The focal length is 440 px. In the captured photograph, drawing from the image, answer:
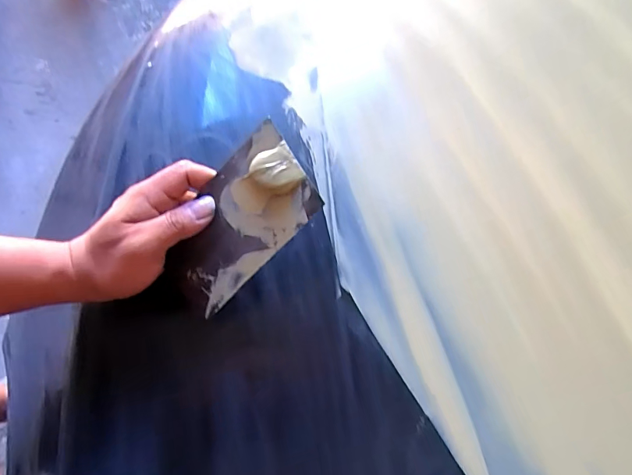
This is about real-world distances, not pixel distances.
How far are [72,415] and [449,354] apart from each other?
1.039 feet

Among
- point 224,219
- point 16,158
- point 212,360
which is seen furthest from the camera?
point 16,158

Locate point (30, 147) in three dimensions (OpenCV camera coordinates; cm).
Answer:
(-101.9, -32.2, 156.1)

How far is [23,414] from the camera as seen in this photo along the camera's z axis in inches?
15.42

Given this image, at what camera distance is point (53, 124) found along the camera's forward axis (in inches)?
60.63

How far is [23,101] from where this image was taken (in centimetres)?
155.7

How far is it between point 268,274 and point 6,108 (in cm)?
166.7

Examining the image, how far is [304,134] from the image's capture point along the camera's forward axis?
16.03 inches

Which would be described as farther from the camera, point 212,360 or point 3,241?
point 212,360

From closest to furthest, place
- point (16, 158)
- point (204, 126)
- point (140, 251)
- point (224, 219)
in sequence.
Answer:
point (140, 251) → point (224, 219) → point (204, 126) → point (16, 158)

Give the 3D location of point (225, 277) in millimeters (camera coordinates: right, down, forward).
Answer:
(-68, 30, 328)

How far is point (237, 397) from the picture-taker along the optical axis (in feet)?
1.15

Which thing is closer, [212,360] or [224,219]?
[224,219]

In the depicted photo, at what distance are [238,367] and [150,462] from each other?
0.10m

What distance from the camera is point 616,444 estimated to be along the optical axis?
33.7 cm

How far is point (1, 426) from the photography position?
0.87 metres

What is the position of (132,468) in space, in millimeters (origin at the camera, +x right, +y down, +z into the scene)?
(-144, 181, 343)

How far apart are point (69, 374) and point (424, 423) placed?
299mm

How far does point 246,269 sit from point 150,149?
0.606 ft

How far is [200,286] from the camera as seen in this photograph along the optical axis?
0.33 metres

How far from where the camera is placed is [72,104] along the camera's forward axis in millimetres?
1544

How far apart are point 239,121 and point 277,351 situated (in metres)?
0.22
